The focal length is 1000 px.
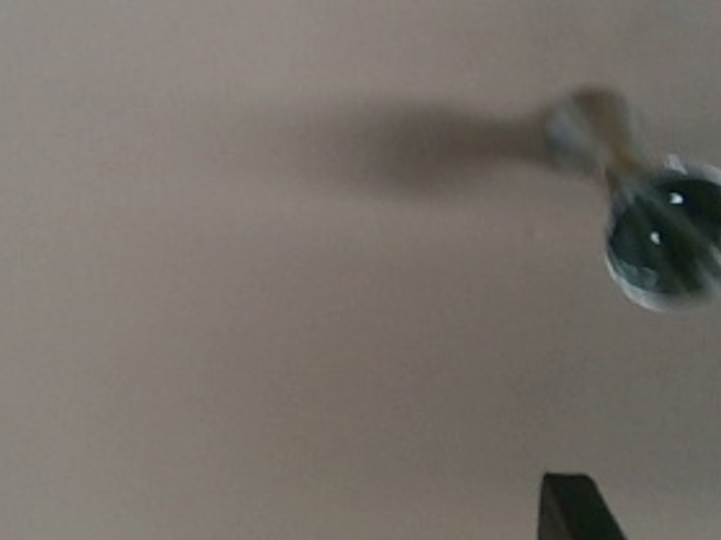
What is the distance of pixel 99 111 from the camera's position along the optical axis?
1.355 ft

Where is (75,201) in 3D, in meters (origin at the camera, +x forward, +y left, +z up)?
(0.429, 0.124, 0.030)

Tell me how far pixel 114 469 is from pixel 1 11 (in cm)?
22.4

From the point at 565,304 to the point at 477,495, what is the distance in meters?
0.108

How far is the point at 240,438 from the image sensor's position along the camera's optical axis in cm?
48.4

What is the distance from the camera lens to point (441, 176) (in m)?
0.433

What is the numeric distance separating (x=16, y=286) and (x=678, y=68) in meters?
0.304

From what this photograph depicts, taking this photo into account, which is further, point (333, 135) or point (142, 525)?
point (142, 525)

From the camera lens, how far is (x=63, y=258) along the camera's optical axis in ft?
1.445

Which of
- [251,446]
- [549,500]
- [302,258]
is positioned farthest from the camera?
[251,446]

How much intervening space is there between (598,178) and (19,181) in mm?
251

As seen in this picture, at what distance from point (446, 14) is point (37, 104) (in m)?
0.176

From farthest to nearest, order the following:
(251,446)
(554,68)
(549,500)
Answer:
(251,446)
(554,68)
(549,500)

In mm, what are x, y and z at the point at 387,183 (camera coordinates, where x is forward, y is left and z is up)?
(433, -11, 38)

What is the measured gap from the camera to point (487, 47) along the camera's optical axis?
0.411m

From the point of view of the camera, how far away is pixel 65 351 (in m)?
0.460

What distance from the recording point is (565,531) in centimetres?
13.9

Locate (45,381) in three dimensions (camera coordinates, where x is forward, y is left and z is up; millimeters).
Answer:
(466, 147, -52)

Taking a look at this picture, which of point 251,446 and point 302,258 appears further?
point 251,446

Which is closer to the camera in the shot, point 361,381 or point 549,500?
point 549,500

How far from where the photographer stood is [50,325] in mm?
454

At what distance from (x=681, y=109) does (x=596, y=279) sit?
3.32 inches

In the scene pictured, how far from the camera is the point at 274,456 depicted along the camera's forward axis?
48.9cm
